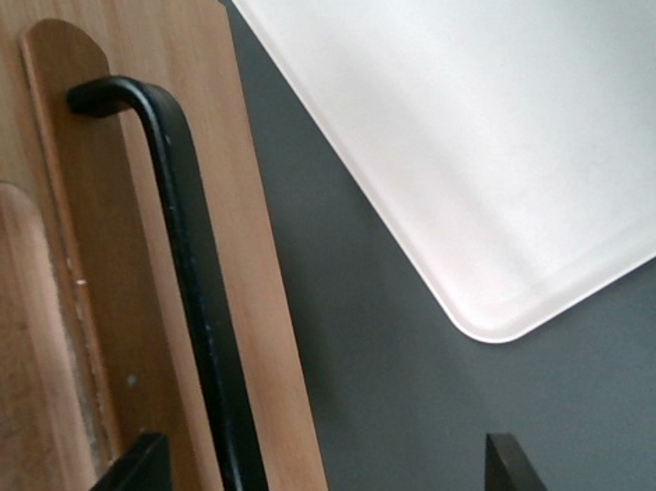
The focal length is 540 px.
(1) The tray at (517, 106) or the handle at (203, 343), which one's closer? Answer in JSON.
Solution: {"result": "handle"}
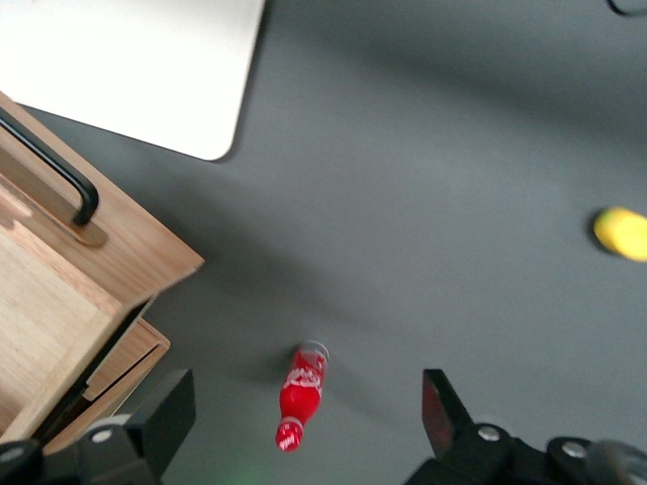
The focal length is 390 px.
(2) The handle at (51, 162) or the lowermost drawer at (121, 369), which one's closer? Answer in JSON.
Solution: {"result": "handle"}
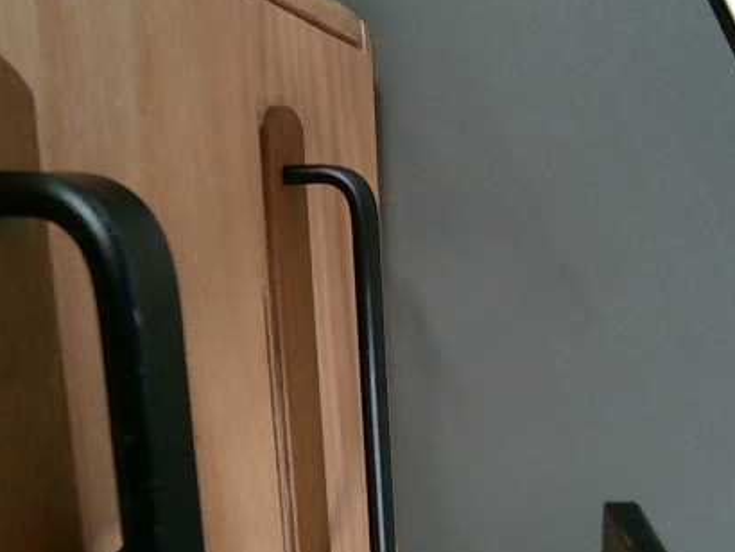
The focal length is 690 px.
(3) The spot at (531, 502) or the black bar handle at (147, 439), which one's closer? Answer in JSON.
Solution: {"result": "black bar handle at (147, 439)"}
